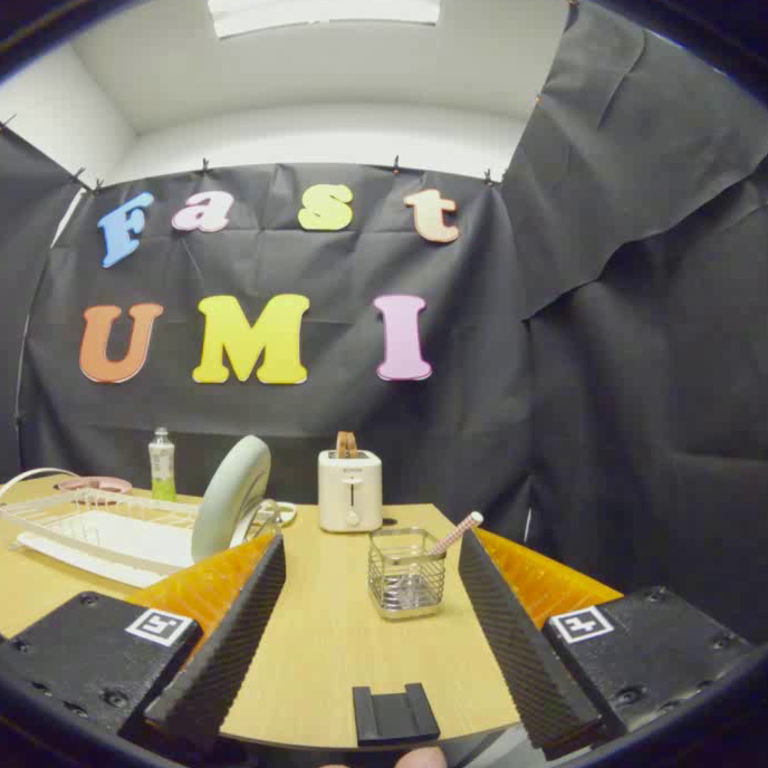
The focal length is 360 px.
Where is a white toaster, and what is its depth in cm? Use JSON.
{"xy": [349, 489], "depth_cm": 64.2}
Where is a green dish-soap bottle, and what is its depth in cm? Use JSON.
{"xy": [162, 464], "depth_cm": 69.1}
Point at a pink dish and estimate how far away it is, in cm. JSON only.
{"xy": [94, 482], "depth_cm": 73.1}
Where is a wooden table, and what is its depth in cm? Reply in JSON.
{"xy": [332, 643], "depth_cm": 25.0}
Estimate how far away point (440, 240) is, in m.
1.13
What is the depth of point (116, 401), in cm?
92.0
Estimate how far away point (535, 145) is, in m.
0.82
